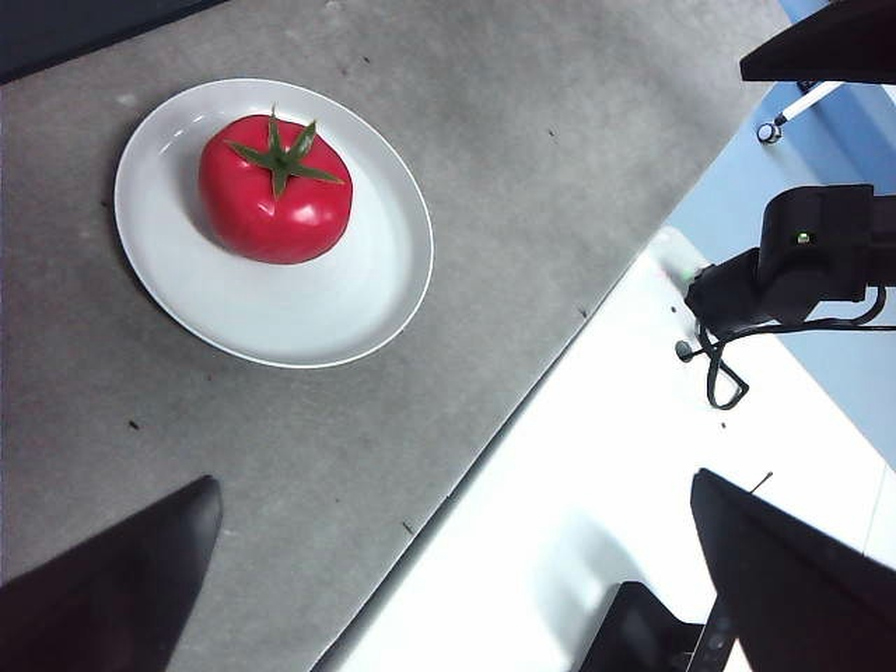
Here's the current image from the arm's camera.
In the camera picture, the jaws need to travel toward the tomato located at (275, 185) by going up.
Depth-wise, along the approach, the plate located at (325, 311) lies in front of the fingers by 26.5cm.
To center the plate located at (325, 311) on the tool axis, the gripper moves 8.2cm left and 5.1cm down.
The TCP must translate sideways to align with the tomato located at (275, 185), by 9.6cm left.
